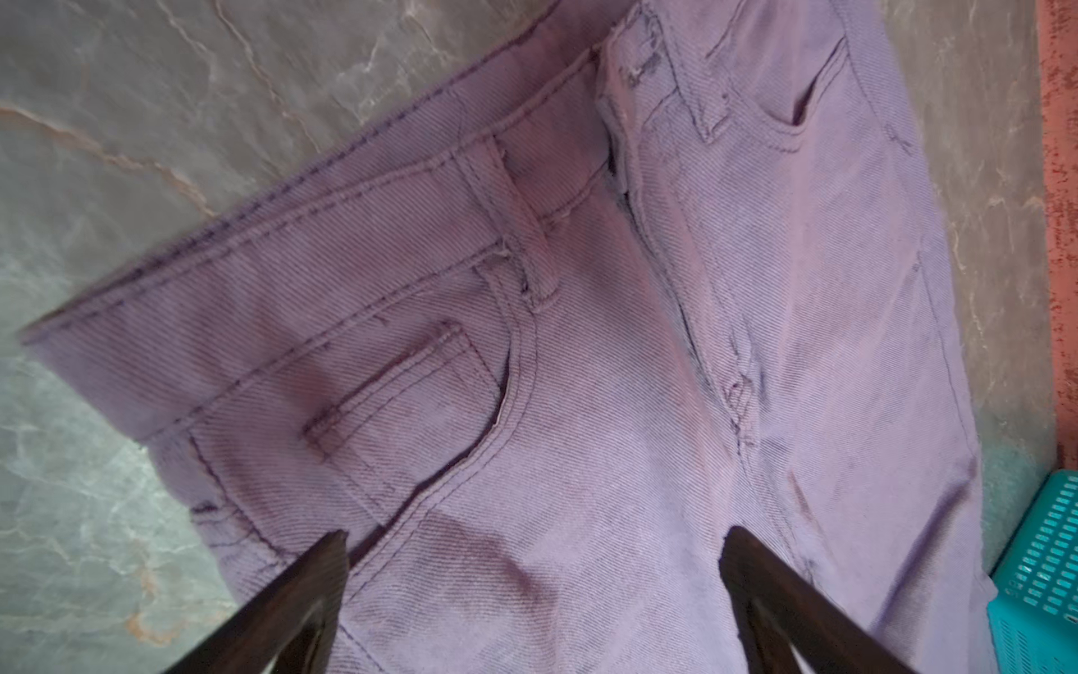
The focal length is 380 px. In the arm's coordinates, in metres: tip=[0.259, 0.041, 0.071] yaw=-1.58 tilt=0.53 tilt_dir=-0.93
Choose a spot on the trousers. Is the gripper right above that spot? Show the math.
Trousers: at (578, 328)
Going straight down, the gripper lands at: (472, 451)
Offset right in the picture ≈ 0.045 m
Offset up in the picture ≈ 0.042 m
Picture right, in the arm's axes = (cos(yaw), sin(yaw)) = (cos(-1.58), sin(-1.58)) = (-0.009, -1.000)
Picture up, in the arm's axes = (-sin(yaw), cos(yaw)) = (1.000, -0.009)
Move = offset right × picture right + offset up × picture up = 0.045 × (-0.009, -1.000) + 0.042 × (1.000, -0.009) = (0.042, -0.045) m
Target = tip + move = (0.259, 0.041) + (0.042, -0.045) = (0.301, -0.004) m
Distance to move = √(0.042² + (-0.045)²) = 0.062 m
Lined up (within 0.02 m)? 0.062 ≥ 0.02, so no
